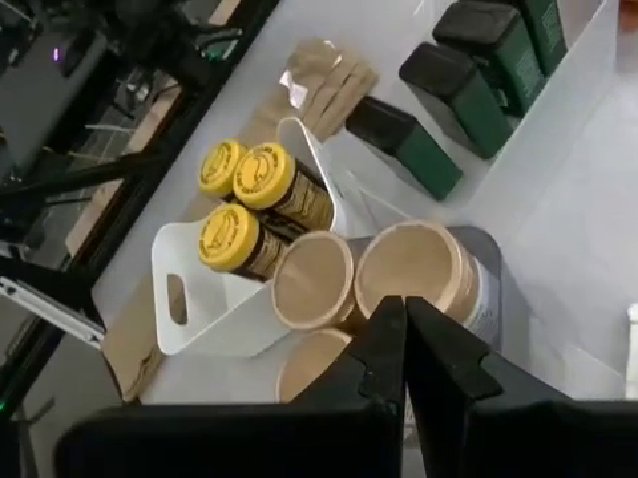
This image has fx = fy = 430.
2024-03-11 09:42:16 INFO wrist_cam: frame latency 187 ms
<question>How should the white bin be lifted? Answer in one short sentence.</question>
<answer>Grip it firmly and keep it level so that nothing inside tips out.</answer>
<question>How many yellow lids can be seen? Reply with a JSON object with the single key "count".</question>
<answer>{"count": 3}</answer>
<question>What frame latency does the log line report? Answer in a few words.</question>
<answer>187 ms</answer>
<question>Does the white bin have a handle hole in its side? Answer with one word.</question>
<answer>Yes</answer>
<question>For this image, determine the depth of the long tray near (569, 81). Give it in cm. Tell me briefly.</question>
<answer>It's about 24.4 centimetres away.</answer>
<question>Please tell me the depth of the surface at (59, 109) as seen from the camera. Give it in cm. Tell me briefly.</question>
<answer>Close to 91.3 centimetres.</answer>
